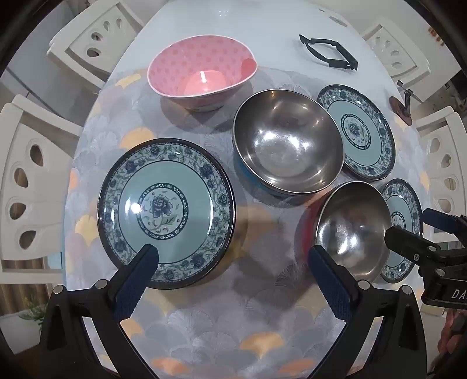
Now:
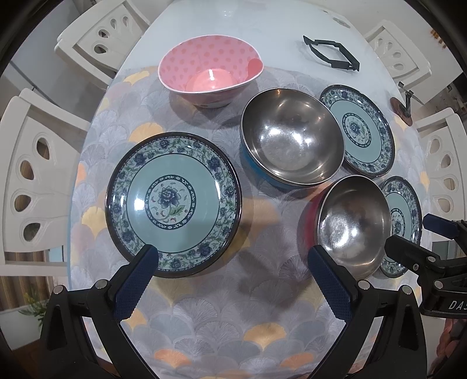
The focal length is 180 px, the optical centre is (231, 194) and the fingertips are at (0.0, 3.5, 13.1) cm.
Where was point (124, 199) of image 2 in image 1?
[115, 208]
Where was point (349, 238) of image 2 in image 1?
[349, 246]
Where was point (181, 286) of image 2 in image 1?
[175, 297]
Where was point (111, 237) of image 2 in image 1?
[104, 247]
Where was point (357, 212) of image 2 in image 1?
[357, 218]
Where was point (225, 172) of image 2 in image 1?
[218, 180]
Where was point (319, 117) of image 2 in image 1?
[317, 119]
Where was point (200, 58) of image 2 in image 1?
[193, 59]
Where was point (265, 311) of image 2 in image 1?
[262, 320]
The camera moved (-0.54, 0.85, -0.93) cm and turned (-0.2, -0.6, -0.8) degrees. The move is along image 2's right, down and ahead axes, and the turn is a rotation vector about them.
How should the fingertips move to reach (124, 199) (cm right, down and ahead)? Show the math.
In image 1: (115, 208)
Lens distortion: too large to triangulate
Estimated depth ≈ 20.3 cm
Right of the camera ≈ -13.8 cm
Down from the camera ≈ 0.5 cm
From the fingertips = (right, down, depth) - fingertips = (-13.8, 0.5, 20.3) - (0.0, 3.5, 13.1) = (-13.8, -3.0, 7.2) cm
Is that point where the fingertips would close? no
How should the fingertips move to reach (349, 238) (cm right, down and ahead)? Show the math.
In image 1: (349, 246)
Lens distortion: too large to triangulate
Estimated depth ≈ 19.4 cm
Right of the camera ≈ 15.5 cm
Down from the camera ≈ 5.7 cm
From the fingertips = (right, down, depth) - fingertips = (15.5, 5.7, 19.4) - (0.0, 3.5, 13.1) = (15.5, 2.2, 6.3) cm
Is that point where the fingertips would close? no
